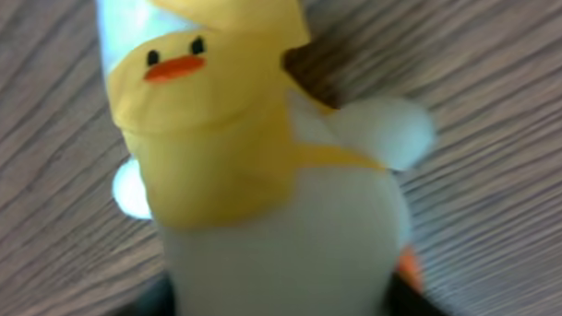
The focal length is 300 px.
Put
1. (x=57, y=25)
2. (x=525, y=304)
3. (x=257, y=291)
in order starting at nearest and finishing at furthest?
(x=257, y=291)
(x=57, y=25)
(x=525, y=304)

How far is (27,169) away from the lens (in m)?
0.13

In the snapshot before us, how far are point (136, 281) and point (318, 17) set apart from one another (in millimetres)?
149

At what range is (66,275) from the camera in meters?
0.15

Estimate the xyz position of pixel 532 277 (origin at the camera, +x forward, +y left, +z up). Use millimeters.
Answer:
(149, -125, -60)

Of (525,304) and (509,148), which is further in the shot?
(525,304)

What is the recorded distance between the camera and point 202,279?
6.9 centimetres

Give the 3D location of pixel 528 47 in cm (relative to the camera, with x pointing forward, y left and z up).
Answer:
(10.9, -9.0, 4.1)

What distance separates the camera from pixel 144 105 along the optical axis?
0.251 feet

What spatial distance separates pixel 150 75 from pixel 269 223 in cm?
4.9

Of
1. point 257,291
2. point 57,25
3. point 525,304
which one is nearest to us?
point 257,291

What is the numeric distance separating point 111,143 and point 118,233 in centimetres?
4.5

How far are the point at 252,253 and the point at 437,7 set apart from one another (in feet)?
0.34

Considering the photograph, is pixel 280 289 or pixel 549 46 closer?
pixel 280 289

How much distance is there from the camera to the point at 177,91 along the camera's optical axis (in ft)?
0.25

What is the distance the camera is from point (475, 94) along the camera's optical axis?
0.378 feet

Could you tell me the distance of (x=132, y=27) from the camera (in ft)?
0.29

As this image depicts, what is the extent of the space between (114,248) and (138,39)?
103 millimetres

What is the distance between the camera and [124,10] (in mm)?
91

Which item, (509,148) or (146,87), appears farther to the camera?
(509,148)

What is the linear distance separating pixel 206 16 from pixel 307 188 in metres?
0.06

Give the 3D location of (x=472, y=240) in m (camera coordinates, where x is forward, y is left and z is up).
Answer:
(0.141, -0.090, -0.039)

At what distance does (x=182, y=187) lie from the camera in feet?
0.24
